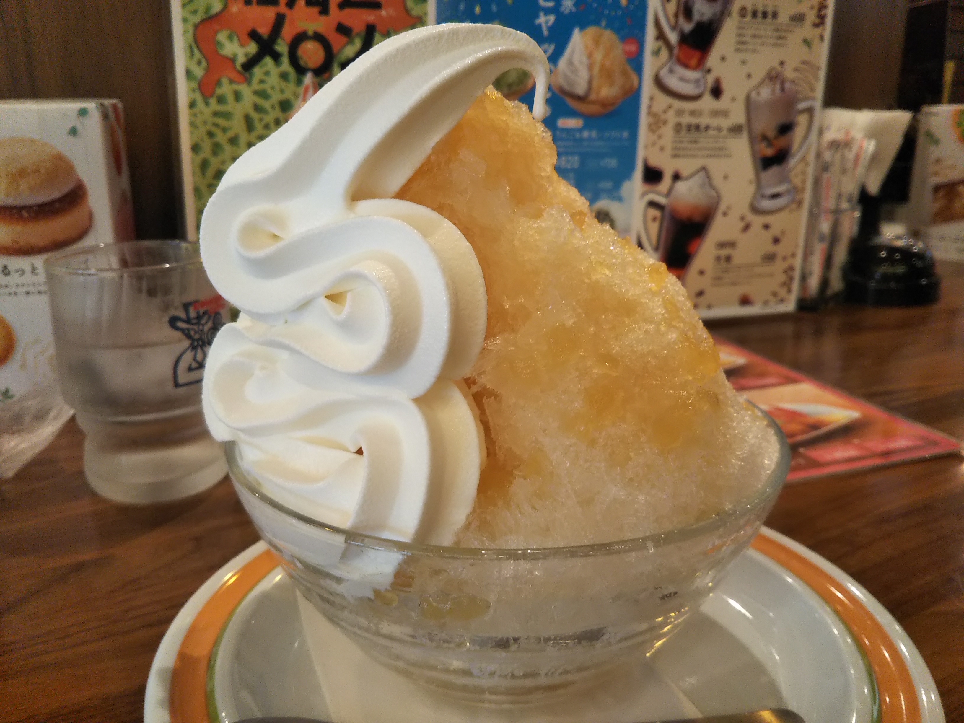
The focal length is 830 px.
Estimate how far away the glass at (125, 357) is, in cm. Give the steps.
Edge pixels: (141, 240), (139, 504)
Physical size ≈ 11.2 cm
Apparent size = √((141 − 139)² + (504 − 240)²) = 264 px
Depth = focal length × physical size / apparent size = 830 × 11.2 / 264 = 35.2 cm
